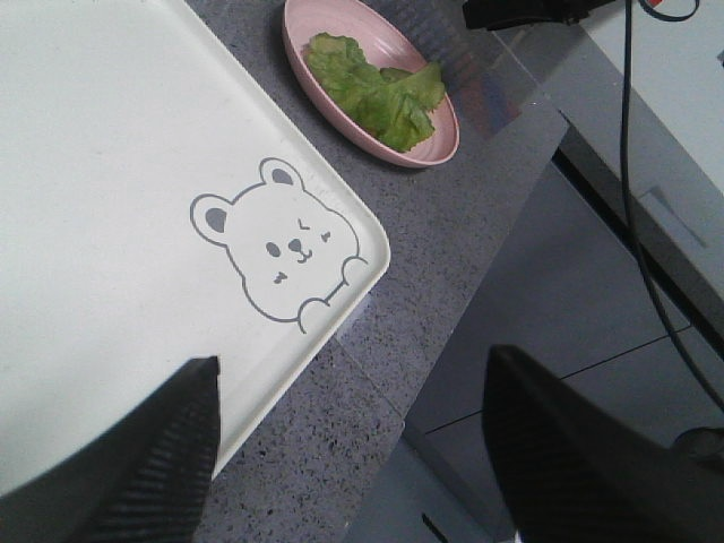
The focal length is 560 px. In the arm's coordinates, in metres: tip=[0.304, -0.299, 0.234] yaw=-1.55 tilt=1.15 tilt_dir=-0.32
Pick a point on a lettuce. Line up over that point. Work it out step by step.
Lettuce: pixel (373, 92)
Going straight down, the gripper lands at: (100, 524)
Gap right in the image ≈ 0.132 m
Gap up in the image ≈ 0.348 m
Image right, in the arm's axes = (cos(yaw), sin(yaw)) = (cos(-1.55), sin(-1.55)) = (0.021, -1.000)
Image up, in the arm's axes = (-sin(yaw), cos(yaw)) = (1.000, 0.021)
Move = gap right * image right + gap up * image up = 0.132 * (0.021, -1.000) + 0.348 * (1.000, 0.021) = (0.351, -0.125) m
Goal = tip + move = (0.304, -0.299) + (0.351, -0.125) = (0.655, -0.424) m
Distance to move = sqrt(0.351^2 + (-0.125)^2) = 0.373 m
Lined up to begin with (within 0.02 m)? 0.373 >= 0.02, so no
